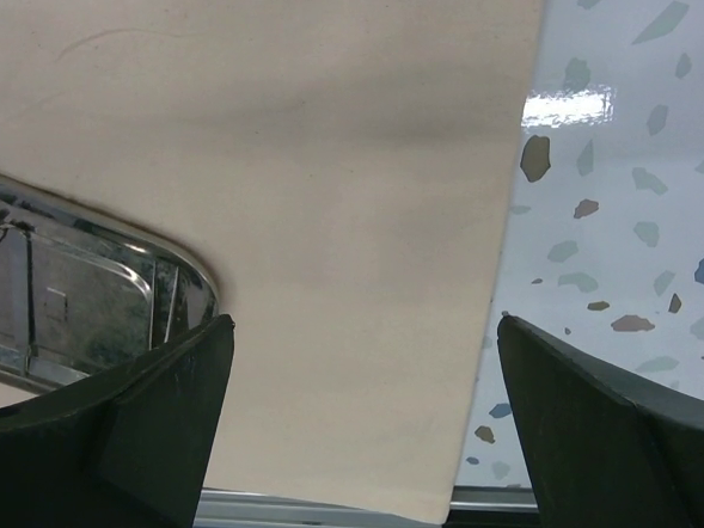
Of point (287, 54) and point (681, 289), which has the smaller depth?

point (287, 54)

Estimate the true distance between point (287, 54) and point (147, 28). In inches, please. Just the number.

2.2

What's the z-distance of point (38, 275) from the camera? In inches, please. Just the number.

10.5

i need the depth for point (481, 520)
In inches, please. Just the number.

13.9

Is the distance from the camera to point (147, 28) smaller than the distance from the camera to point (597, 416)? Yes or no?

no

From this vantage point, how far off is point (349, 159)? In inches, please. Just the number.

8.1

